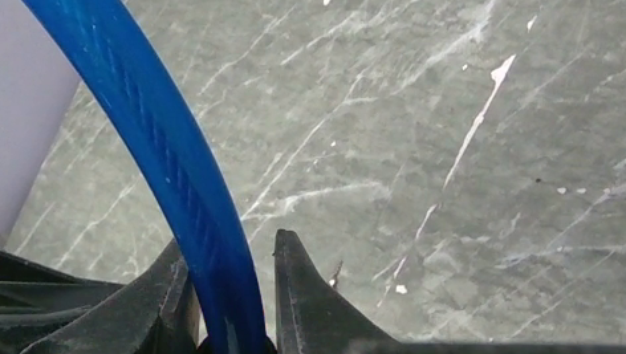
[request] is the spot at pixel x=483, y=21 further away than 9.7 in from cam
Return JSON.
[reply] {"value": true}
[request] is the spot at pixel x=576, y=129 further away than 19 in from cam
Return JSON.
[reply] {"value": false}
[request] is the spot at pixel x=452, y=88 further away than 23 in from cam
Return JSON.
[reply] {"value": false}
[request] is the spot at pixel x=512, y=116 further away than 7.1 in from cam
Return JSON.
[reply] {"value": true}
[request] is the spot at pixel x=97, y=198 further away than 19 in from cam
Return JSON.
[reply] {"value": true}
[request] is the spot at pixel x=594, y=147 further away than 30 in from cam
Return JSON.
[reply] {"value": false}
